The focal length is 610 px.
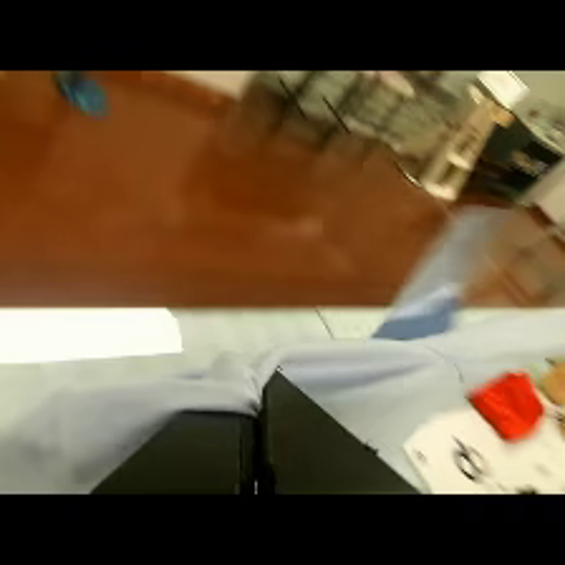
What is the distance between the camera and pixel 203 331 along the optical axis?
96.8 cm

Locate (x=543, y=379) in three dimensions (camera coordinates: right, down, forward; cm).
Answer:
(75.1, 23.4, 162.3)

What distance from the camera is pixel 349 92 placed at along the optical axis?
5.572 m

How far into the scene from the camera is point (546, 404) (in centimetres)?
156.8

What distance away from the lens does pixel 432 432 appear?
1161mm

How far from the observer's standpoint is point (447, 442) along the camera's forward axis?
116.8 cm

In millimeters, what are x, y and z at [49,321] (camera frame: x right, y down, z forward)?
(-283, 39, 802)

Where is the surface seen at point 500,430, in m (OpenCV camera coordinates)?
(0.515, 0.299, 1.313)

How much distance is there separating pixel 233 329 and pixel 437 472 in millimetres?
454

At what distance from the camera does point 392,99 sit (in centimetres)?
563.1

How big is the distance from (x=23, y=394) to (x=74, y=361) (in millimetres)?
87

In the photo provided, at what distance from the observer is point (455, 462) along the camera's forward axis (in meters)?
1.140

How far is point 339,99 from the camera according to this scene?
562.9 cm

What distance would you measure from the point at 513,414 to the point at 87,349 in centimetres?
99.6

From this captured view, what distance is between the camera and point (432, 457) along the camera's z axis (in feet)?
3.631

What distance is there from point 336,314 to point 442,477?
1.242ft
